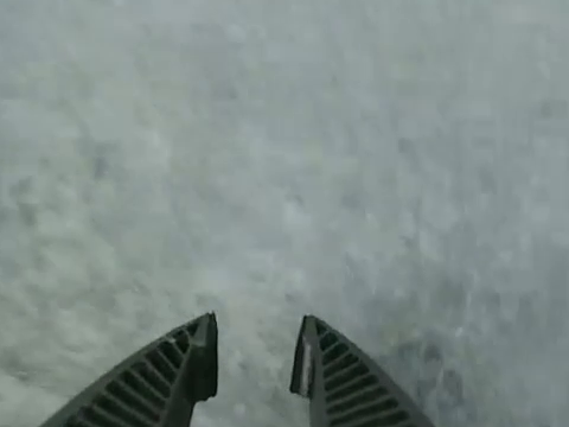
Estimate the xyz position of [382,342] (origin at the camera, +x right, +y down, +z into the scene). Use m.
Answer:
(0.047, 0.062, 0.258)

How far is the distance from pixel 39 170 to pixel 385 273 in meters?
0.198

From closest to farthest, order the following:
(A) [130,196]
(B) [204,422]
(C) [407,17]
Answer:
(B) [204,422] < (A) [130,196] < (C) [407,17]

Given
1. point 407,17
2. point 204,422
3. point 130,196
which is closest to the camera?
point 204,422

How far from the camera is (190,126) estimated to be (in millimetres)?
323

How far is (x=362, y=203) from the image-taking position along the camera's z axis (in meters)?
0.305

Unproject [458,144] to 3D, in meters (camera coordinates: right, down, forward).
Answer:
(0.108, -0.043, 0.341)

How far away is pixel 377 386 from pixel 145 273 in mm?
186

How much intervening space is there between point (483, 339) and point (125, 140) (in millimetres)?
222

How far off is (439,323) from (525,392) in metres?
0.048

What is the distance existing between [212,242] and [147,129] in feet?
0.289

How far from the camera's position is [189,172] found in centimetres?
30.4

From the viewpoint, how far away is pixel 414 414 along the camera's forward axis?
0.094m

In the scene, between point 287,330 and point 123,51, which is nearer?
point 287,330

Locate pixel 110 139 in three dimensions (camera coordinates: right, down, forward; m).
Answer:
(-0.102, -0.044, 0.311)

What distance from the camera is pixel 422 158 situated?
33.0 cm

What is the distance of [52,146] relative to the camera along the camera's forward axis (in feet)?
0.996

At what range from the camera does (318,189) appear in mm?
307

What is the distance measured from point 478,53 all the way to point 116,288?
300mm

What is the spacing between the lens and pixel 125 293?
25.8 cm

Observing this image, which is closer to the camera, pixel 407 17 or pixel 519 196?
pixel 519 196

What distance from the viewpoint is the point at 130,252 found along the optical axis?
27.1 centimetres

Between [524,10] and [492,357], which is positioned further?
[524,10]
